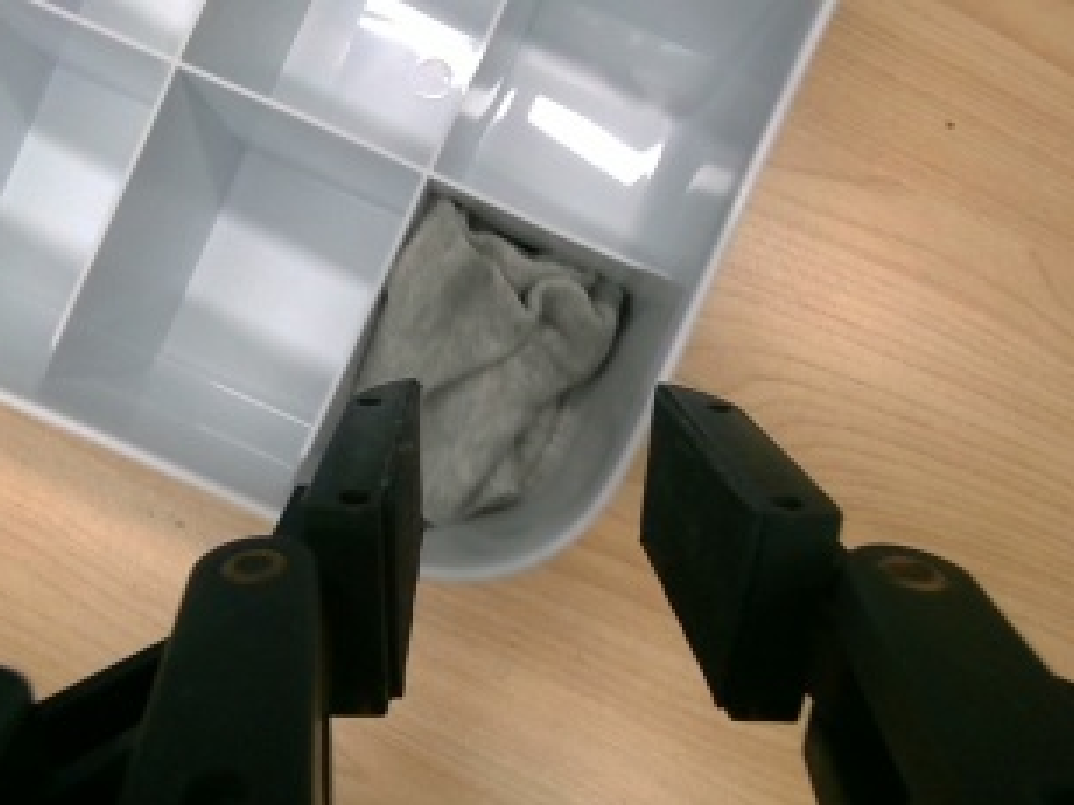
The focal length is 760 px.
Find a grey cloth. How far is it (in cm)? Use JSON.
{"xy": [502, 320], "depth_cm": 18.3}
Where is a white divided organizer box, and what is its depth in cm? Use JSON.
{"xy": [89, 197], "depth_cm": 22.6}
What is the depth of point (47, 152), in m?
0.225
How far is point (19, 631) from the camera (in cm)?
22.7
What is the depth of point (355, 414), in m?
0.095
